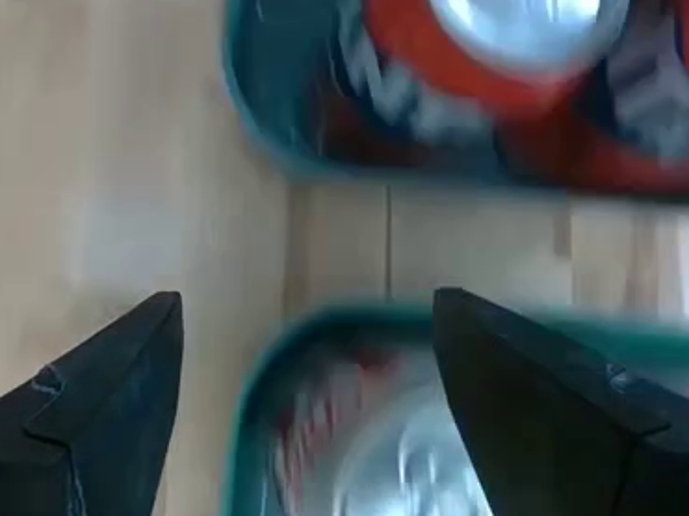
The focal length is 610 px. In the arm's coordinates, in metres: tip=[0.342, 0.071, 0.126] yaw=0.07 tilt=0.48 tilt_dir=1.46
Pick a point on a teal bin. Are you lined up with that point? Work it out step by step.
Teal bin: at (270, 381)
Spot straight below the gripper: (262, 305)
Offset right in the image ≈ -0.003 m
Offset up in the image ≈ -0.020 m
Image right, in the arm's axes = (cos(yaw), sin(yaw)) = (cos(0.07), sin(0.07)) = (0.998, 0.070)
Image up, in the arm's axes = (-sin(yaw), cos(yaw)) = (-0.070, 0.998)
Move = offset right × image right + offset up × image up = -0.003 × (0.998, 0.070) + (-0.020) × (-0.070, 0.998) = (-0.002, -0.020) m
New position = tip + move = (0.342, 0.071) + (-0.002, -0.020) = (0.340, 0.051) m
Length of the move = √((-0.002)² + (-0.020)²) = 0.02010 m
Lined up (within 0.02 m)? 0.02010 ≥ 0.02, so no
